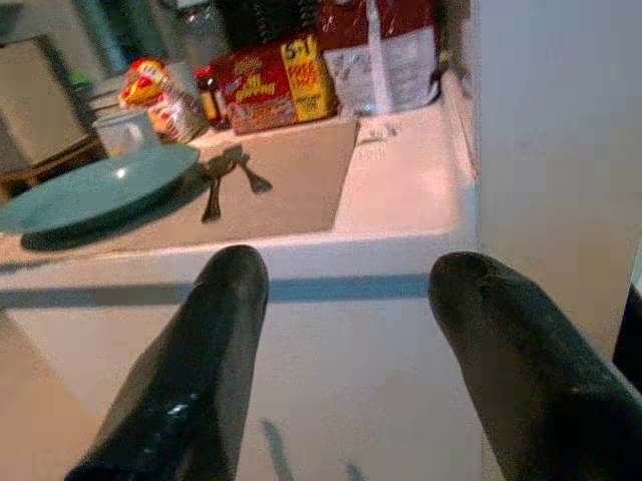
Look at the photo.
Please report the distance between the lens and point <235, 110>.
Looks like 653 millimetres.
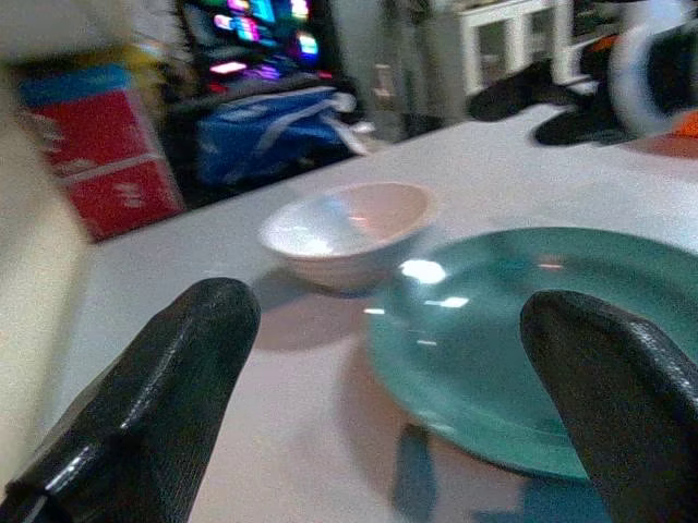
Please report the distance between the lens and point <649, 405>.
Looks like 63 millimetres.
